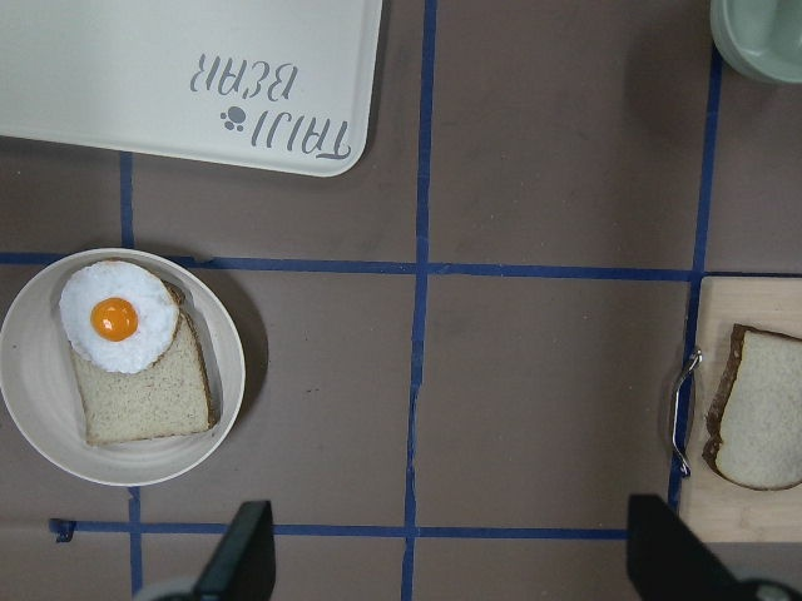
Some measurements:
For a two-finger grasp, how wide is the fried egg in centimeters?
Approx. 9.4 cm
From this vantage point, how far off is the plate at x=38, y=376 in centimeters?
Approx. 48.7 cm
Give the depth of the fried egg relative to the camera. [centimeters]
Approx. 46.2 cm
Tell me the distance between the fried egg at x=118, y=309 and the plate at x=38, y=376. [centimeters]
Approx. 10.1 cm
